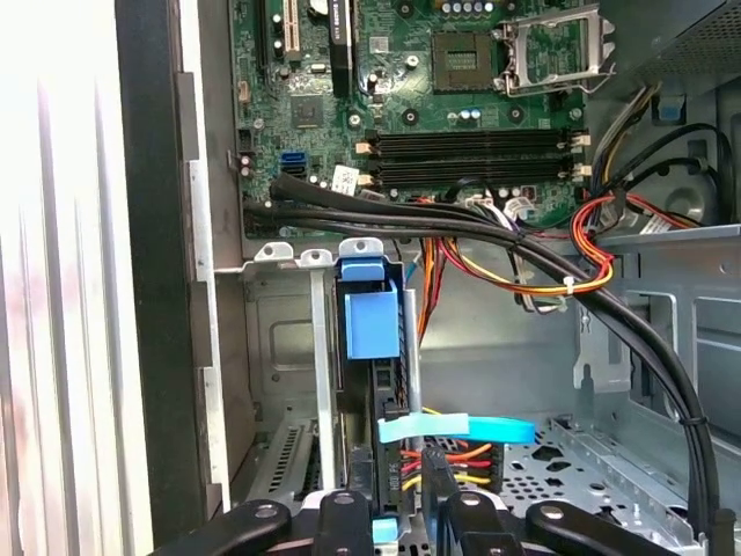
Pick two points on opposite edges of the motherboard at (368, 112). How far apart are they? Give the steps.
Actual size ≈ 24.4 cm
Opposite edges: (235, 112), (582, 112)
Size in pixels = 582 - 235 = 347 px
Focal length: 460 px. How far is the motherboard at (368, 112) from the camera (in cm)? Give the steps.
Depth = focal length · actual size / size in pixels = 460 · 24.4 / 347 = 32.3 cm
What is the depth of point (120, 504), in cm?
33.9
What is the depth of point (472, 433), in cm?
17.6
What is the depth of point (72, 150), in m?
0.325
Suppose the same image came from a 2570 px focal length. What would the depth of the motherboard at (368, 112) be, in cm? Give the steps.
Depth = focal length · actual size / size in pixels = 2570 · 24.4 / 347 = 180.7 cm
